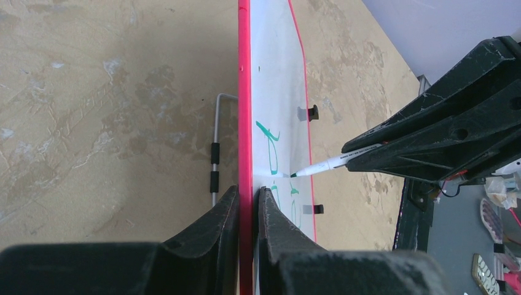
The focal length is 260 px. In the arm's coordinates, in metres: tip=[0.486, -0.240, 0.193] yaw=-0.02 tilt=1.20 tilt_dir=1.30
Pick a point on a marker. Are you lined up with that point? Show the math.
Marker: pixel (337, 161)
Where the gripper would land if it went straight down: (171, 209)
Gap right in the picture ~ 0.092 m
Gap up in the picture ~ 0.035 m
Picture right, in the arm's axes = (cos(yaw), sin(yaw)) = (cos(-0.02), sin(-0.02)) = (1.000, -0.020)
Picture up, in the arm's axes = (-sin(yaw), cos(yaw)) = (0.020, 1.000)
Move = gap right * picture right + gap up * picture up = 0.092 * (1.000, -0.020) + 0.035 * (0.020, 1.000) = (0.093, 0.033) m
Goal = tip + move = (0.486, -0.240) + (0.093, 0.033) = (0.579, -0.207) m
Length of the move = sqrt(0.093**2 + 0.033**2) = 0.099 m
Lined up (within 0.02 m)? 0.099 >= 0.02, so no
